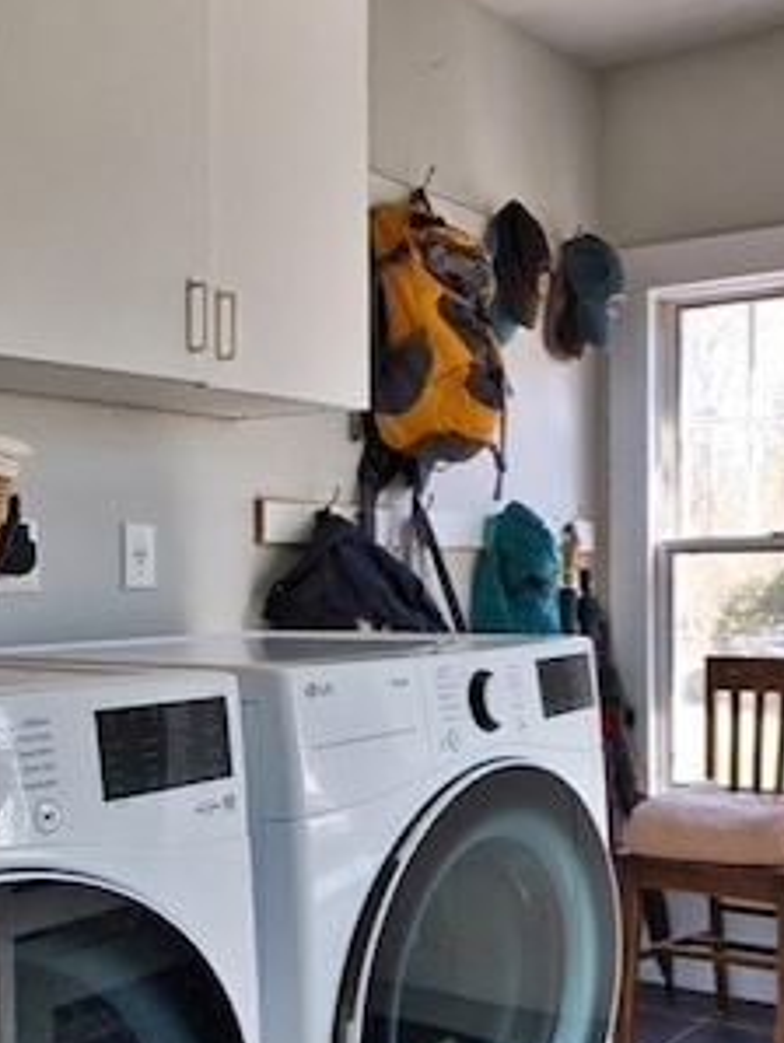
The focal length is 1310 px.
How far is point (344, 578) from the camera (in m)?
2.508
